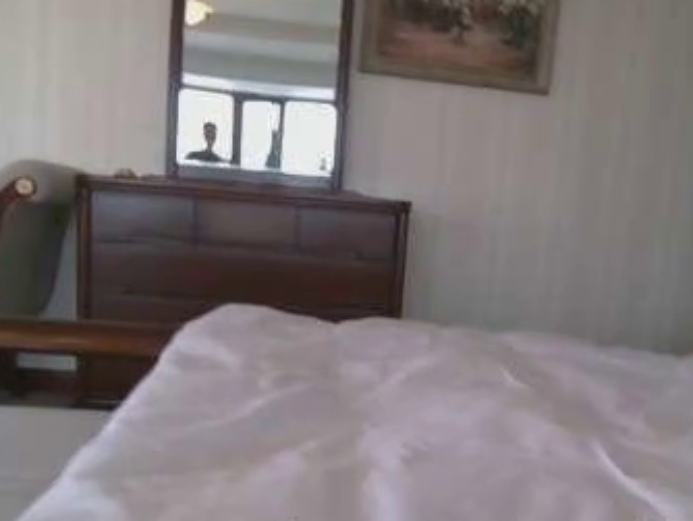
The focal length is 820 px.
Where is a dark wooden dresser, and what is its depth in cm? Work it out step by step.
Location: (175, 248)
Edges: (80, 249), (405, 258)
Size in the image = sqrt((405 - 80)^2 + (258 - 249)^2) = 325 px
True size ≈ 112.6 cm
Depth = focal length * true size / size in the image = 820 * 112.6 / 325 = 284.1 cm
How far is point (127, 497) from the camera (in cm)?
52.5
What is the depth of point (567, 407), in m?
0.91
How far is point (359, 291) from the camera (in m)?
2.98
